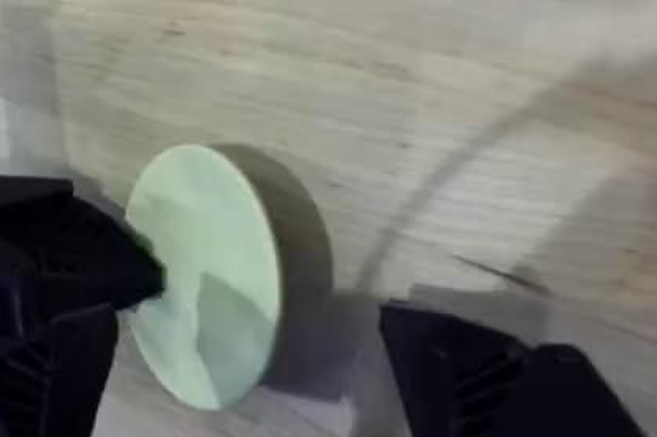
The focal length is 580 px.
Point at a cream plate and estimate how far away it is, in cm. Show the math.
Pixel: (203, 328)
Opposite edges: (199, 147), (211, 409)
Size in the image = √((211 - 199)² + (409 - 147)²) = 262 px
True size ≈ 11.4 cm
Depth = focal length · true size / size in the image = 580 · 11.4 / 262 = 25.2 cm
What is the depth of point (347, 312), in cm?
24.1
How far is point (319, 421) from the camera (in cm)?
25.5
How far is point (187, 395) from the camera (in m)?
0.27
